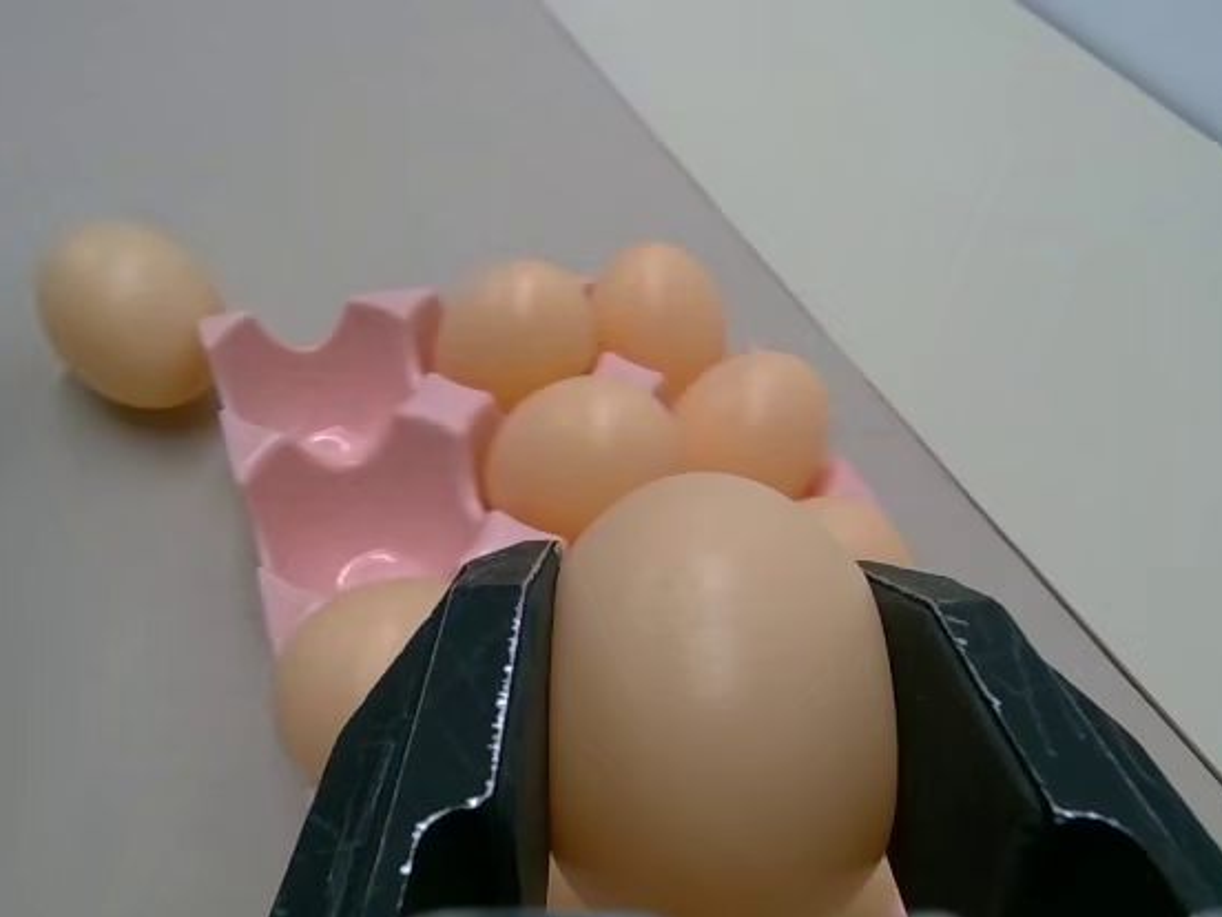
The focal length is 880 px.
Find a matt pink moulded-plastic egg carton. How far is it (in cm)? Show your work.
Location: (357, 497)
Opposite edges: (240, 484), (477, 390)
Size in pixels = sqrt((477 - 240)**2 + (484 - 390)**2) = 255 px
Real size ~ 5.7 cm
Depth = focal length * real size / size in pixels = 880 * 5.7 / 255 = 19.7 cm
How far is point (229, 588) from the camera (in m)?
0.199
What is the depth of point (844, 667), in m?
0.081
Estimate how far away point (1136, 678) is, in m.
0.236
